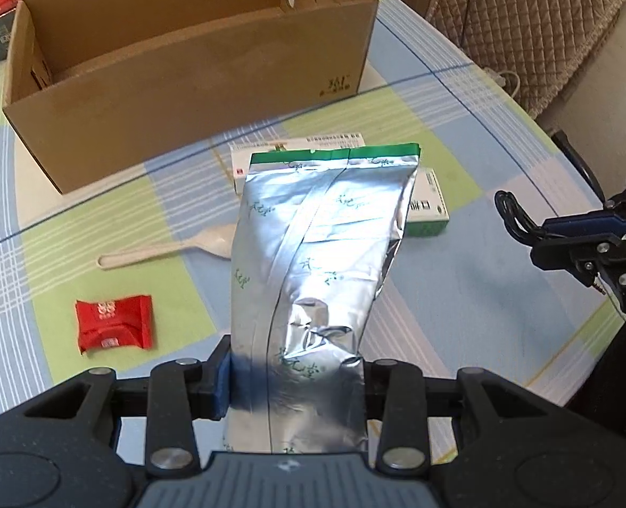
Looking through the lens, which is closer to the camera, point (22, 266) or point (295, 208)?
point (295, 208)

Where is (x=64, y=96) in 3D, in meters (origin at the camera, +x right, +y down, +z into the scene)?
(-0.187, -0.120, 0.240)

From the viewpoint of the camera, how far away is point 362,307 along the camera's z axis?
4.34 inches

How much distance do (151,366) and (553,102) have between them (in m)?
1.003

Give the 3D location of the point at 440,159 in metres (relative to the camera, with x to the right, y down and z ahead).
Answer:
(0.136, -0.100, 0.399)

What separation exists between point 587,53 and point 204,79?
79.2cm

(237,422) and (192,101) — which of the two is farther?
(192,101)

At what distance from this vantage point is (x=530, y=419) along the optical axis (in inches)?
2.63

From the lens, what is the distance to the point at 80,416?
0.068 meters

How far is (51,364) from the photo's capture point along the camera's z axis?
0.876ft

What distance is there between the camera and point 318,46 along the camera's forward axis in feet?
1.079

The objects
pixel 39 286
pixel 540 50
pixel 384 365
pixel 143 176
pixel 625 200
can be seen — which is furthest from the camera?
pixel 540 50

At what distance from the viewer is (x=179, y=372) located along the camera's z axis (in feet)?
0.311

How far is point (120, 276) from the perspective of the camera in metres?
0.309

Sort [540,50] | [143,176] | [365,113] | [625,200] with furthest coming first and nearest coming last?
1. [540,50]
2. [365,113]
3. [143,176]
4. [625,200]

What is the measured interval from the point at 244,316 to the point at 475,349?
25.8 cm

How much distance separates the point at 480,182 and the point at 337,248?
1.088 feet

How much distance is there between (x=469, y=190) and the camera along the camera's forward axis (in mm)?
385

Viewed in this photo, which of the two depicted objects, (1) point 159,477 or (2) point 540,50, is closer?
(1) point 159,477

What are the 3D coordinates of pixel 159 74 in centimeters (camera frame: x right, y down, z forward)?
(-11.9, -14.2, 27.4)

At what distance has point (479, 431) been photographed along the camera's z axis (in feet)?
0.230

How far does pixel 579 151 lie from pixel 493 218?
706 millimetres

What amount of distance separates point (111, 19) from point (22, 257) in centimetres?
30.3
